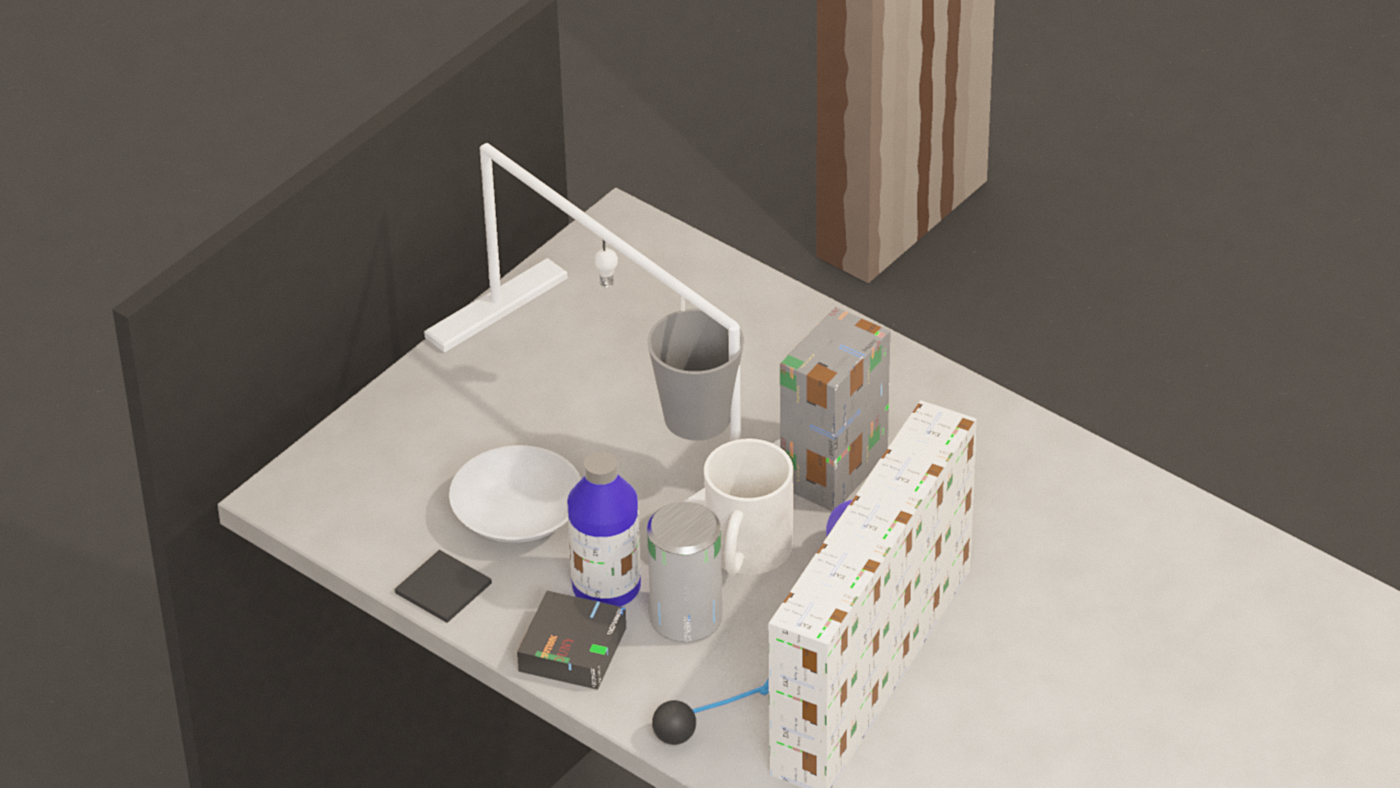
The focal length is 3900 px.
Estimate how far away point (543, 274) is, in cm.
390.2
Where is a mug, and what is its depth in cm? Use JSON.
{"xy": [751, 504], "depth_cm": 354.6}
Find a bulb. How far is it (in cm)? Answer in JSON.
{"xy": [606, 266], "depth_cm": 365.9}
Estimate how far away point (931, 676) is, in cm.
351.1
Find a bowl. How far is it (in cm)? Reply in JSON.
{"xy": [514, 493], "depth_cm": 368.6}
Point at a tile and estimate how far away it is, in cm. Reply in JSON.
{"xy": [443, 586], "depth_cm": 359.5}
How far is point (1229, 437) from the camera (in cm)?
506.2
